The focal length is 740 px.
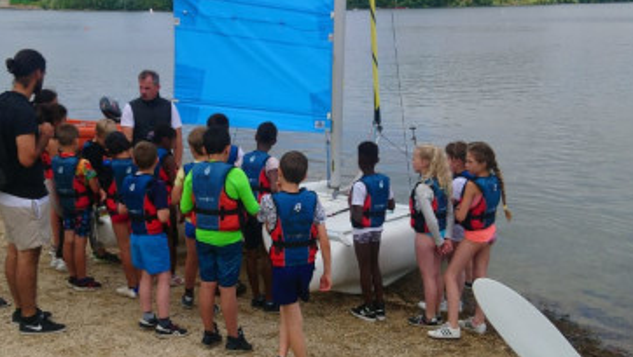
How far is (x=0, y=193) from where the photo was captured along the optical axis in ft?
19.0

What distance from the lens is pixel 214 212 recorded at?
5.61m

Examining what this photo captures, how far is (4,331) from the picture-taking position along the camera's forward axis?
623 cm

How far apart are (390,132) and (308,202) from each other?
16605 millimetres

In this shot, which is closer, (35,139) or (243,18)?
(35,139)

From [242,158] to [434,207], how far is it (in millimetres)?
1903

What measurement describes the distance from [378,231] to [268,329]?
141 cm

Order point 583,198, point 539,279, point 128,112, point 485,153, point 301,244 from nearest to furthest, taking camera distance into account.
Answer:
point 301,244 → point 485,153 → point 128,112 → point 539,279 → point 583,198

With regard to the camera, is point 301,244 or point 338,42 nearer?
point 301,244

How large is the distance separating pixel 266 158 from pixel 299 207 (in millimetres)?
1657

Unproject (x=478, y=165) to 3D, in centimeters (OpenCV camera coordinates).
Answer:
(140, -11, 647)

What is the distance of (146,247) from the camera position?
6.19m

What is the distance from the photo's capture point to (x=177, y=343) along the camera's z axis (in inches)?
246

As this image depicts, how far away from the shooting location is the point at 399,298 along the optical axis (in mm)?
8380

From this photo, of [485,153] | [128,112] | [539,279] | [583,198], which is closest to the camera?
[485,153]

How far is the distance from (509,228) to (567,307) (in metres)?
3.41

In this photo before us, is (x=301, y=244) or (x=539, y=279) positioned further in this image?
(x=539, y=279)

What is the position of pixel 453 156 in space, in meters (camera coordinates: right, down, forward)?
(1.23, -0.20, 6.68)

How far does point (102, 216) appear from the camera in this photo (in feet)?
28.7

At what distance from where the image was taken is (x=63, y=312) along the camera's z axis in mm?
6842

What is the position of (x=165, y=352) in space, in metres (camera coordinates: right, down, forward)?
(-1.25, 1.44, 6.05)

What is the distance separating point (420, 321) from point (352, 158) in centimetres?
1100

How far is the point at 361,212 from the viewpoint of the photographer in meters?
6.99
